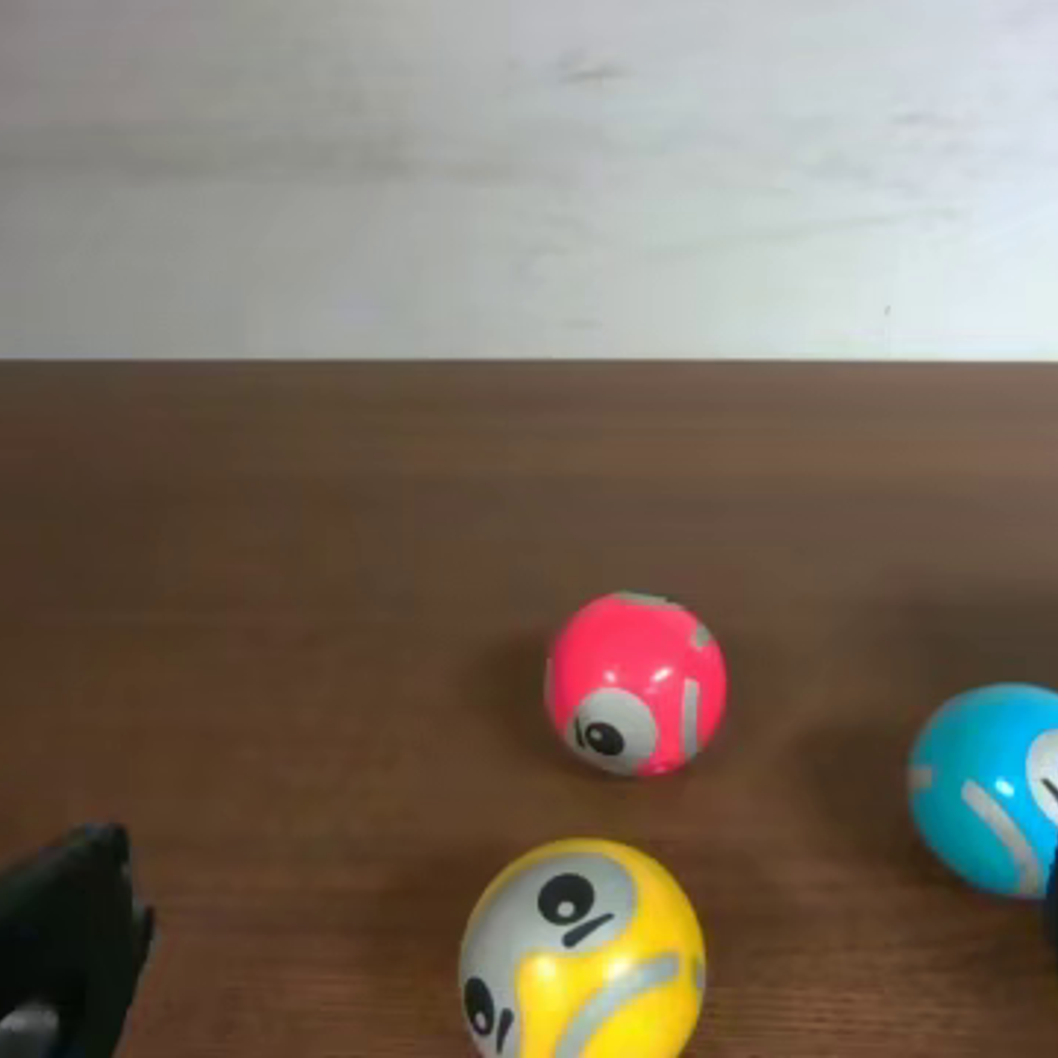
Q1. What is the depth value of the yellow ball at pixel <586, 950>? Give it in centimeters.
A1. 20.2 centimeters.

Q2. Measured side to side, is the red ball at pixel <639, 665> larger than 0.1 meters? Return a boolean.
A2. False

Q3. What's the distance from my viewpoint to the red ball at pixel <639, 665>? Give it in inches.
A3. 11.4 inches.

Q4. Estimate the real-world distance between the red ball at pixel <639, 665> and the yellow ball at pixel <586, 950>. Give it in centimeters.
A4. 10.2 centimeters.

